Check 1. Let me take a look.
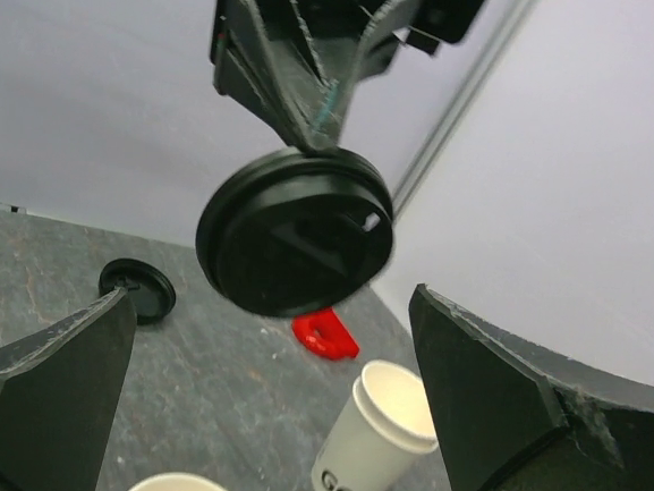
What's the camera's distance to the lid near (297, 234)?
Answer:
about 7.8 in
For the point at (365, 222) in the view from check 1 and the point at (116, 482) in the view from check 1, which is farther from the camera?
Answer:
the point at (116, 482) in the view from check 1
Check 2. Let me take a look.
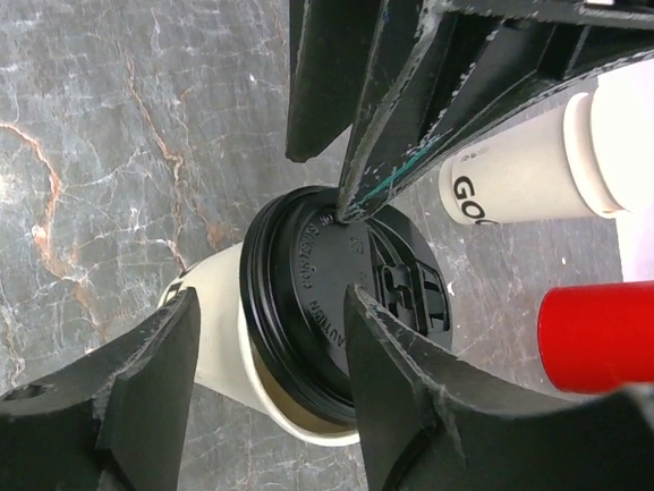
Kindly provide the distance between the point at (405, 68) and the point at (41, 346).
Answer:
about 7.6 in
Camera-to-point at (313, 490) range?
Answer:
about 11.7 in
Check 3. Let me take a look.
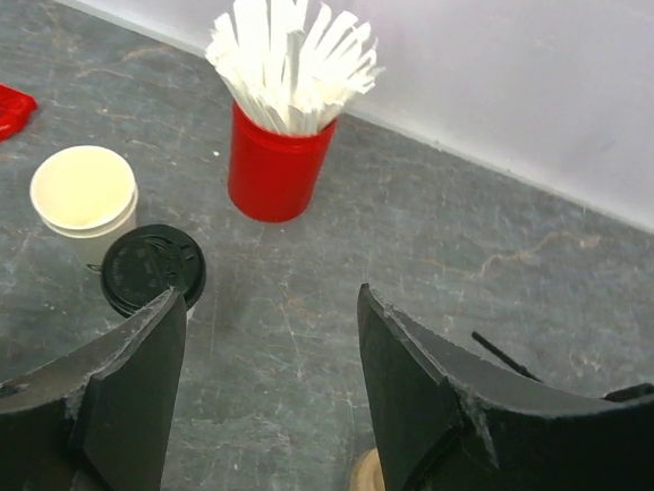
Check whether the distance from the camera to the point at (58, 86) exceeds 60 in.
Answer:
no
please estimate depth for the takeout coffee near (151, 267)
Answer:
about 15.8 in
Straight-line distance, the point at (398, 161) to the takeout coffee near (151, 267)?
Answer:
about 15.3 in
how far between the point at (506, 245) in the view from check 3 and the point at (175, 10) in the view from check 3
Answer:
about 21.8 in
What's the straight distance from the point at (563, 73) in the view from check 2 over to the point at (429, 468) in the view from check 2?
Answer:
about 5.5 in
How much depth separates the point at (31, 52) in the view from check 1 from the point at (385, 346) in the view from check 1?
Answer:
about 8.8 in
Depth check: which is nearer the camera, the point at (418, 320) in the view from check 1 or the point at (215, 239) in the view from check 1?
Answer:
the point at (418, 320) in the view from check 1
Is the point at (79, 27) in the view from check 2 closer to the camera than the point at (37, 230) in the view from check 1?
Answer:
yes
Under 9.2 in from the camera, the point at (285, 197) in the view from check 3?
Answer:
no
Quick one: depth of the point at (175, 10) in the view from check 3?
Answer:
about 26.5 in
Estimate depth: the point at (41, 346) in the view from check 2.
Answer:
about 8.2 in
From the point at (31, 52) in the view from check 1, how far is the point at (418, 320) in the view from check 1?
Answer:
about 25.5 in
